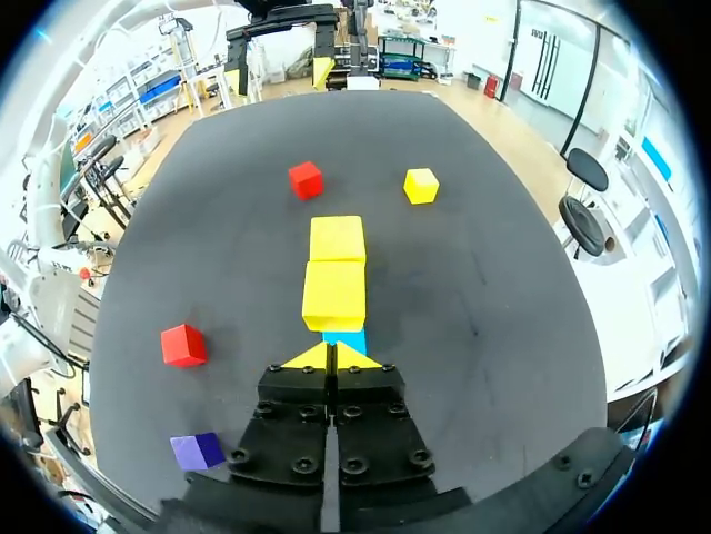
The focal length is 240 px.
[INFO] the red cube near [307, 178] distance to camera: 253 mm
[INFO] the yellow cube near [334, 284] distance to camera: 116 mm
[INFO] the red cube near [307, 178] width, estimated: 36 mm
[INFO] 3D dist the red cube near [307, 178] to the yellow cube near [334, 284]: 175 mm
